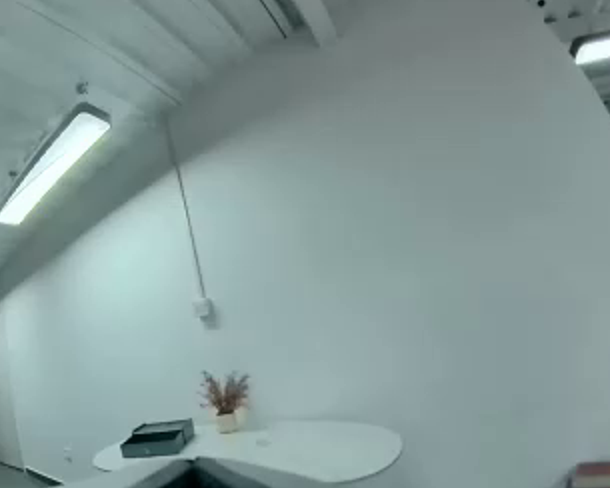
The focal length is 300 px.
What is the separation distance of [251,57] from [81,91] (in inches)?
36.90

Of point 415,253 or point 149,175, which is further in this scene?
point 149,175

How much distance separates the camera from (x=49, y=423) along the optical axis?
1.658 m

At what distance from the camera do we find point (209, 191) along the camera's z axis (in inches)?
60.52

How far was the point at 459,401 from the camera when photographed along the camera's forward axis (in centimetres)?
103.4

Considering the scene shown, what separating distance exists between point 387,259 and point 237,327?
0.708 m

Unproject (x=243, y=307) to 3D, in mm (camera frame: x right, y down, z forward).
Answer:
(-275, 286, 1352)

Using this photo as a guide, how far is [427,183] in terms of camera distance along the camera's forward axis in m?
1.233

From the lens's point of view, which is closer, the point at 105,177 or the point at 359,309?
the point at 359,309

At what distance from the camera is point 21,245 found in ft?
7.324

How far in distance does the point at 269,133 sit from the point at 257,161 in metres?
0.151

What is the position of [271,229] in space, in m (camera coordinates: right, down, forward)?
(-0.149, -0.069, 1.389)

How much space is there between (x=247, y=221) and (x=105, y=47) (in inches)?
43.44

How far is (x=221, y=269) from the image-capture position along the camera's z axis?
1428mm

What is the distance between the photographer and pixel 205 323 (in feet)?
4.572

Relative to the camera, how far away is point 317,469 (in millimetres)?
666

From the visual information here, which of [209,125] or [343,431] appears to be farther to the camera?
[209,125]
